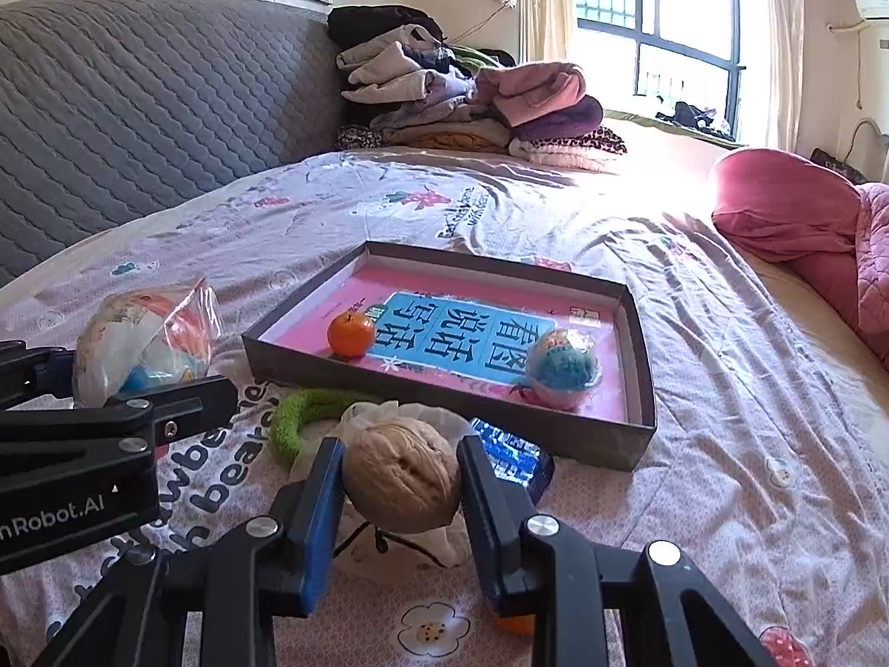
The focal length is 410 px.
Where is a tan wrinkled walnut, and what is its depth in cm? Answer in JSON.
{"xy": [401, 471], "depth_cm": 9.9}
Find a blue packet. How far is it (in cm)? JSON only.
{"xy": [517, 461], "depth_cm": 20.8}
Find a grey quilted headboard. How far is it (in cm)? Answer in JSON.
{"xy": [115, 108], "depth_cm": 57.7}
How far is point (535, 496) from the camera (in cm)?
20.1
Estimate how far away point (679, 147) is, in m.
2.087
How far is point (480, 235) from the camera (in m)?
0.557
